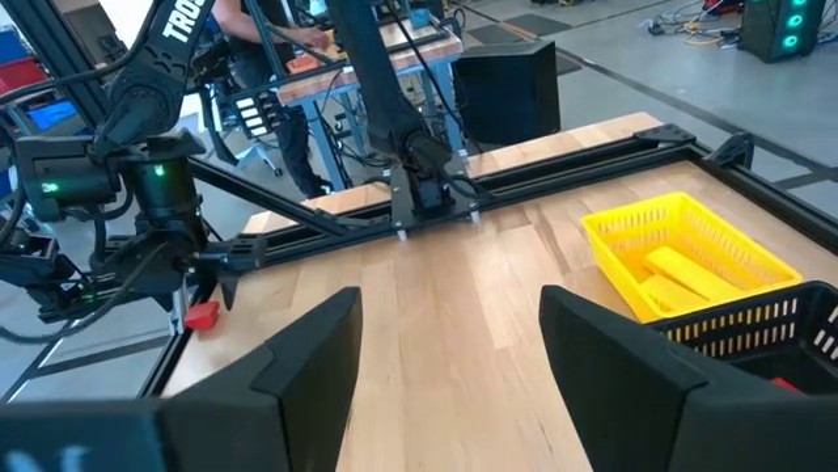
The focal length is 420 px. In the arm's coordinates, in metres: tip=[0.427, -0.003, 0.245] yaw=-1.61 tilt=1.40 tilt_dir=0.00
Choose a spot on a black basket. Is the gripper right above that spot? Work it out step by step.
Black basket: pixel (769, 333)
Going straight down, the gripper lands: below the image
Gap right in the image ≈ 0.216 m
Gap up in the image ≈ 0.158 m
Image right, in the arm's axes = (cos(yaw), sin(yaw)) = (cos(-1.61), sin(-1.61)) = (-0.039, -0.999)
Image up, in the arm's axes = (-sin(yaw), cos(yaw)) = (0.999, -0.039)
Move = gap right · image right + gap up · image up = 0.216 · (-0.039, -0.999) + 0.158 · (0.999, -0.039) = (0.149, -0.222) m
New position = tip + move = (0.427, -0.003) + (0.149, -0.222) = (0.576, -0.225) m
Distance to move = √(0.149² + (-0.222)²) = 0.267 m
Lined up (within 0.02 m)? 0.267 ≥ 0.02, so no
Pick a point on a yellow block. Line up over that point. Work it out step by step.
Yellow block: pixel (668, 262)
Going straight down, the gripper lands: below the image
Gap right in the image ≈ 0.188 m
Gap up in the image ≈ 0.259 m
Image right, in the arm's axes = (cos(yaw), sin(yaw)) = (cos(-1.61), sin(-1.61)) = (-0.039, -0.999)
Image up, in the arm's axes = (-sin(yaw), cos(yaw)) = (0.999, -0.039)
Move = gap right · image right + gap up · image up = 0.188 · (-0.039, -0.999) + 0.259 · (0.999, -0.039) = (0.251, -0.198) m
New position = tip + move = (0.427, -0.003) + (0.251, -0.198) = (0.678, -0.201) m
Distance to move = √(0.251² + (-0.198)²) = 0.320 m
Lined up already (within 0.02 m)? 0.320 ≥ 0.02, so no
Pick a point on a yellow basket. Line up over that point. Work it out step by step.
Yellow basket: pixel (668, 220)
Going straight down, the gripper lands: below the image
Gap right in the image ≈ 0.211 m
Gap up in the image ≈ 0.307 m
Image right, in the arm's axes = (cos(yaw), sin(yaw)) = (cos(-1.61), sin(-1.61)) = (-0.039, -0.999)
Image up, in the arm's axes = (-sin(yaw), cos(yaw)) = (0.999, -0.039)
Move = gap right · image right + gap up · image up = 0.211 · (-0.039, -0.999) + 0.307 · (0.999, -0.039) = (0.298, -0.223) m
New position = tip + move = (0.427, -0.003) + (0.298, -0.223) = (0.725, -0.226) m
Distance to move = √(0.298² + (-0.223)²) = 0.372 m
Lined up already (within 0.02 m)? 0.372 ≥ 0.02, so no
